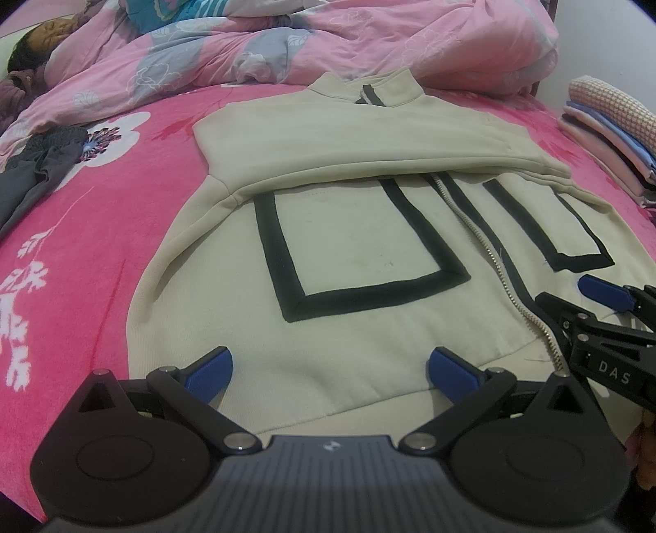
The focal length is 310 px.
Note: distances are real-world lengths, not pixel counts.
the spot at pixel (77, 212)–the spot at pixel (119, 131) distance ... 23.8 centimetres.
distant one of the spot at pixel (443, 163), the spot at pixel (485, 322) ... The spot at pixel (443, 163).
nearest pick (the spot at pixel (161, 82), the spot at pixel (560, 288)) ... The spot at pixel (560, 288).
range to the spot at pixel (77, 212) ... 22.3 centimetres.
